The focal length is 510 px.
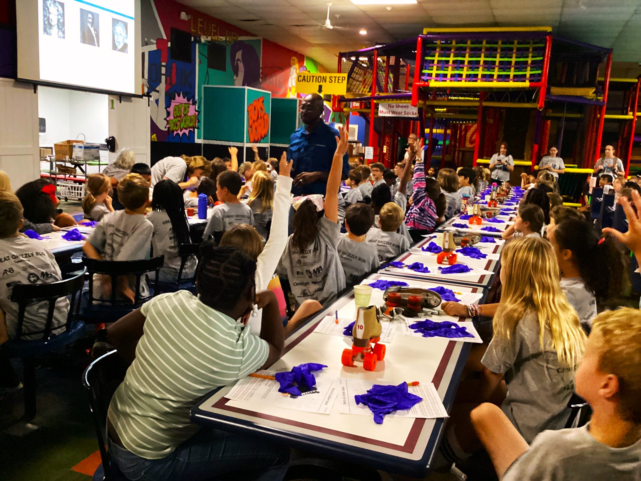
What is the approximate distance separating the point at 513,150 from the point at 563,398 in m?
15.2

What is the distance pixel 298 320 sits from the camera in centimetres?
275

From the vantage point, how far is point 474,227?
5.66m

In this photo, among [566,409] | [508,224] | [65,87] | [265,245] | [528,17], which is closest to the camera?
[566,409]

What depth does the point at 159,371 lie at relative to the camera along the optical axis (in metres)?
1.68

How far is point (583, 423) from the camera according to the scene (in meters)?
1.89

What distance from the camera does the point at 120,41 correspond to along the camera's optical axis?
844 centimetres

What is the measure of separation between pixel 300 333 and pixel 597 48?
12646 millimetres

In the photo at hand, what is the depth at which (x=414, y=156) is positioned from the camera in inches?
206

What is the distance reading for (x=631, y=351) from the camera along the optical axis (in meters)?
1.24

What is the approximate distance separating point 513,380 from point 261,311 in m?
1.06

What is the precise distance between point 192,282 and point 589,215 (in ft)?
18.5

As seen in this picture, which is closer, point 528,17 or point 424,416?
point 424,416

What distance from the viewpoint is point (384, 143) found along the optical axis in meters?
16.4

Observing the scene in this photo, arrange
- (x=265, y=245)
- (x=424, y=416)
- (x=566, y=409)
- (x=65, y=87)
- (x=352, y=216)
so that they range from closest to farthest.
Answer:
(x=424, y=416) → (x=566, y=409) → (x=265, y=245) → (x=352, y=216) → (x=65, y=87)

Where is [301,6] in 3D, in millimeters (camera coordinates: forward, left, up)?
(10961, 397, 4973)

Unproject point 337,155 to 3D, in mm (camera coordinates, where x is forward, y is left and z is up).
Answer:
(3072, -101, 507)

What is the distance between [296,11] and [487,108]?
6.26 meters

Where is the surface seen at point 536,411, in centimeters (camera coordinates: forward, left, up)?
(200, -84, -67)

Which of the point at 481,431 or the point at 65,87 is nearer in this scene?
the point at 481,431

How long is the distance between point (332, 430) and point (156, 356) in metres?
0.63

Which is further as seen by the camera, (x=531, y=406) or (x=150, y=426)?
(x=531, y=406)

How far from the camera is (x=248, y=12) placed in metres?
11.5
